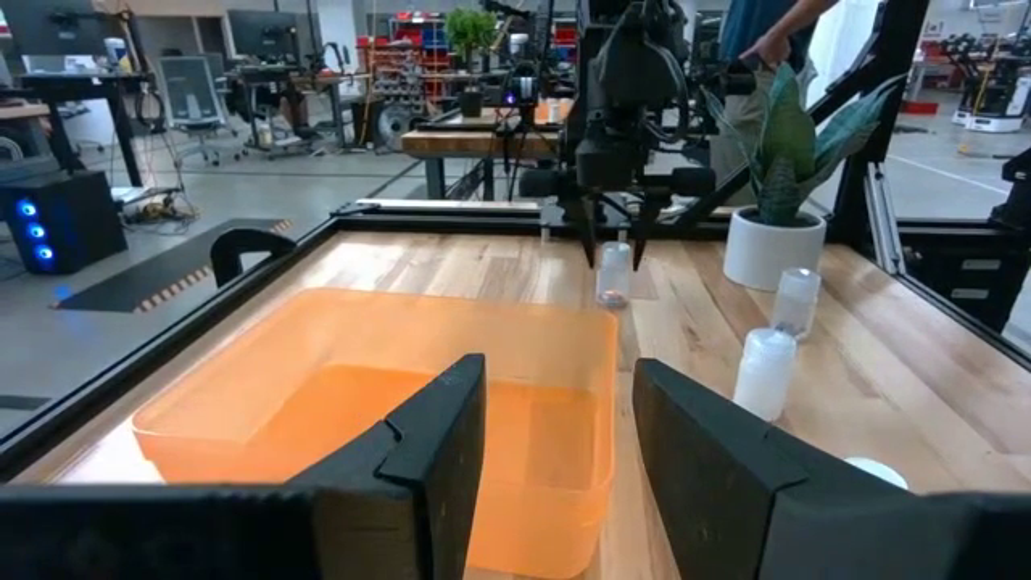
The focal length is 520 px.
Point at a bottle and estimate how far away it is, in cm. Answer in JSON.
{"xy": [770, 345], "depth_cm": 35.3}
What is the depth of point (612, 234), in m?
0.741
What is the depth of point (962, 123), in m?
4.138
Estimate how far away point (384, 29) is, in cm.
426.6
